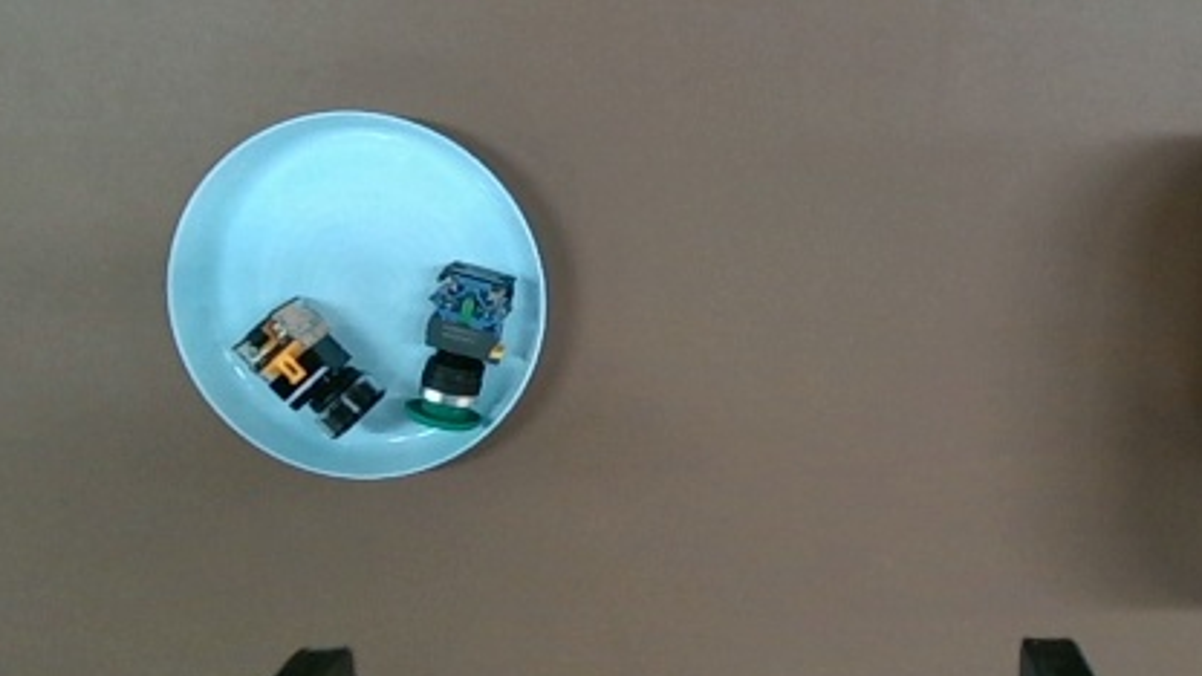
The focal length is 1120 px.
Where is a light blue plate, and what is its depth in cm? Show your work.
Location: (342, 212)
Edge pixels: (169, 296), (544, 296)
Apparent size = 544 − 169 = 375 px
True size ≈ 18.2 cm
Depth = focal length × true size ÷ apparent size = 1120 × 18.2 ÷ 375 = 54.4 cm
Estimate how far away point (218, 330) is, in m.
0.557
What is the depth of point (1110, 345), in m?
0.576
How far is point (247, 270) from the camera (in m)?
0.557
